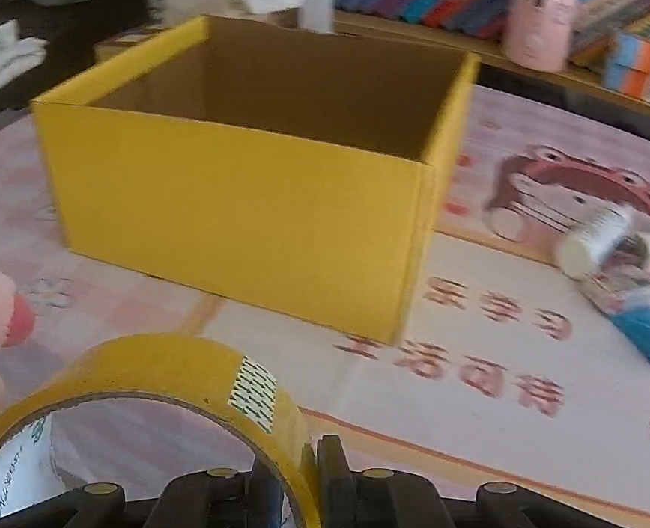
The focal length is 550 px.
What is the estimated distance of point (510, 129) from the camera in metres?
0.585

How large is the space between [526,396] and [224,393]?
234 mm

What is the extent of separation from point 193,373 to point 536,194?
43.1cm

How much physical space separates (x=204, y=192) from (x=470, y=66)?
0.722 feet

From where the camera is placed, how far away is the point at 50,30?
0.718 meters

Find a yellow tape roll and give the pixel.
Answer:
(163, 416)

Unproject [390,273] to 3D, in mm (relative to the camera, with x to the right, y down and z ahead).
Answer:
(34, 5, 288)

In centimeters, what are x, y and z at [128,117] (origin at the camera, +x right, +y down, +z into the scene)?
(-10.5, -8.1, 28.4)

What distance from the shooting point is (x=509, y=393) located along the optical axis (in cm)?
29.6

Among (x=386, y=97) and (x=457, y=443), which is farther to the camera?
(x=386, y=97)

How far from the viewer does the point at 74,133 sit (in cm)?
30.3

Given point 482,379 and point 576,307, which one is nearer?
point 482,379

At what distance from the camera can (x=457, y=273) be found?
1.236ft

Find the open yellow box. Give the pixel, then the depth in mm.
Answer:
[254,191], 284 mm

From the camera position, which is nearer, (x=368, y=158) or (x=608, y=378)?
(x=368, y=158)

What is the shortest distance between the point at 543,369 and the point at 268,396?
24.2cm

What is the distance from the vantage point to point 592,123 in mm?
637

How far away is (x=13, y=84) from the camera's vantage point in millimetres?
652

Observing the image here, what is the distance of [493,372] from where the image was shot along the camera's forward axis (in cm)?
30.9
